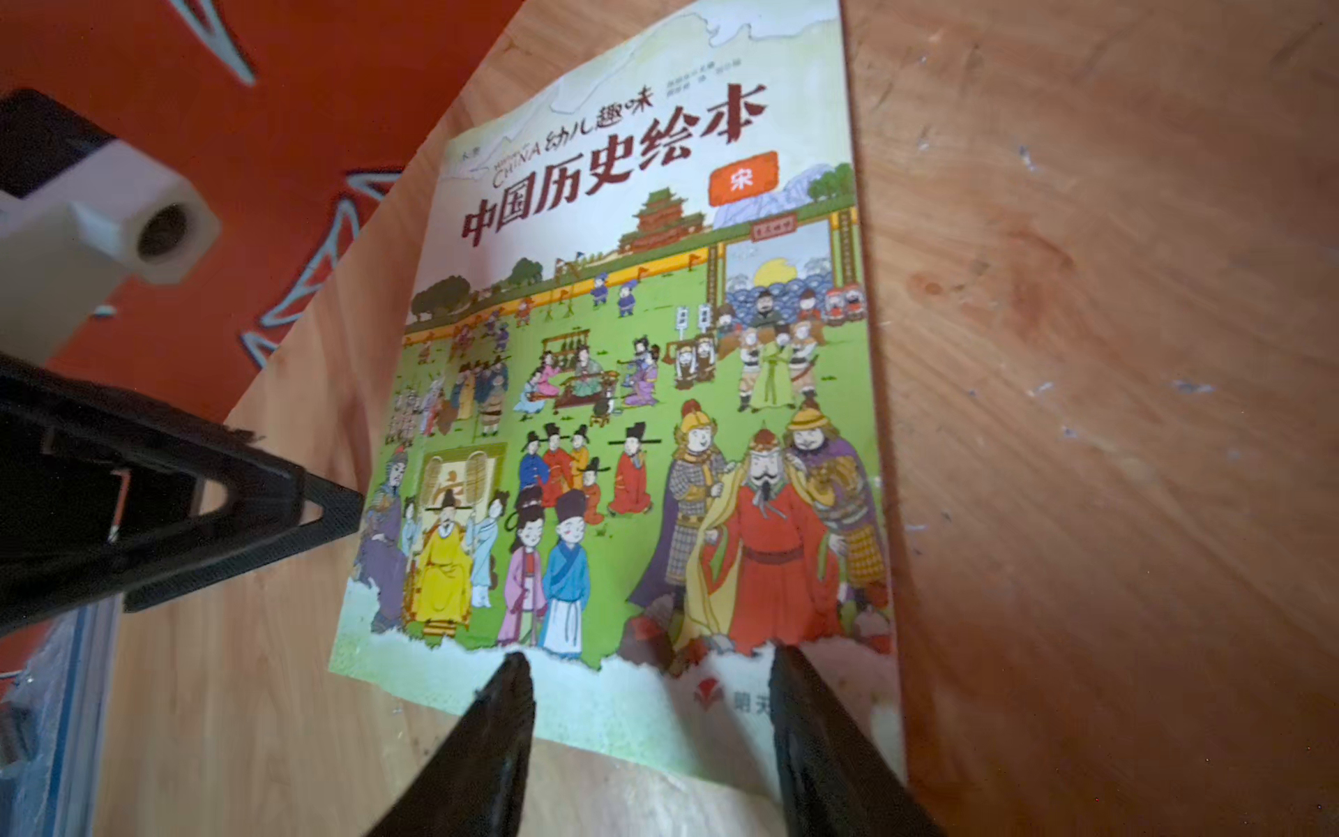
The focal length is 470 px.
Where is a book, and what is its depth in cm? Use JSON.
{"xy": [625, 492], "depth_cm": 13.3}
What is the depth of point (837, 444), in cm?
10.9
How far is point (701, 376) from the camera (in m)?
0.132
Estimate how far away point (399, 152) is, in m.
0.321
